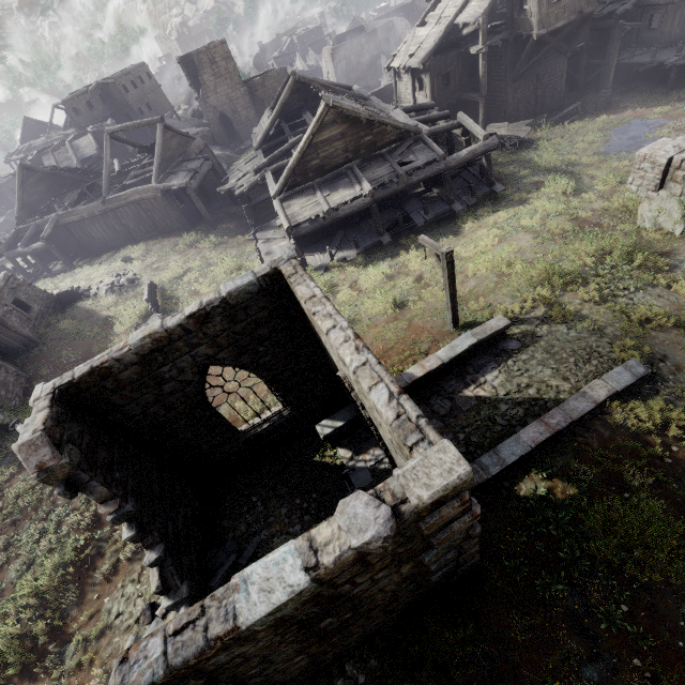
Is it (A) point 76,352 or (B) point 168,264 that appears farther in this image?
(B) point 168,264

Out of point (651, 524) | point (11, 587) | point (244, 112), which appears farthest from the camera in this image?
point (244, 112)

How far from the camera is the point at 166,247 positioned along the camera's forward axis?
80.2 feet

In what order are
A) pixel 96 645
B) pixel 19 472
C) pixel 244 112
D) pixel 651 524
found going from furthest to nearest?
pixel 244 112
pixel 19 472
pixel 96 645
pixel 651 524

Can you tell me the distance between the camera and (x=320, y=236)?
66.5 ft

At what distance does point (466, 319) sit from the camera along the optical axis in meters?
12.5

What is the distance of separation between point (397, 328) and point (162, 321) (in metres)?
8.68

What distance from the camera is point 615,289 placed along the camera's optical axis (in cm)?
1103

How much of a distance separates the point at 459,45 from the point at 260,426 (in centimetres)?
3002

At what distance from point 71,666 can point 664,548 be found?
491 inches

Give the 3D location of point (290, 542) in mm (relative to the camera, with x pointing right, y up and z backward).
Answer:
(-549, -2113, -3625)

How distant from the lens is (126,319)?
57.7 feet

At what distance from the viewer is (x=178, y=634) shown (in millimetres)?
3375

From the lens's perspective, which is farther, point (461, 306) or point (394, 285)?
point (394, 285)

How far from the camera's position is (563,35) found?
2291 centimetres

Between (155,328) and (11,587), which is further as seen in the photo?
(11,587)

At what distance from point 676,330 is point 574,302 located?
8.32 ft

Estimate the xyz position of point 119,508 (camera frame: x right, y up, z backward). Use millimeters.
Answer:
(-4591, -3424, -7047)

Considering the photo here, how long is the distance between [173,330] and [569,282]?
12.2 m

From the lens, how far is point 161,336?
7.16 meters

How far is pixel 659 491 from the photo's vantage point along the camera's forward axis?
21.2 ft

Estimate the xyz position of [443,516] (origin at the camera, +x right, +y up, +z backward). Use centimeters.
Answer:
(114, -196, -386)

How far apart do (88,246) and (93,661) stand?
29209mm
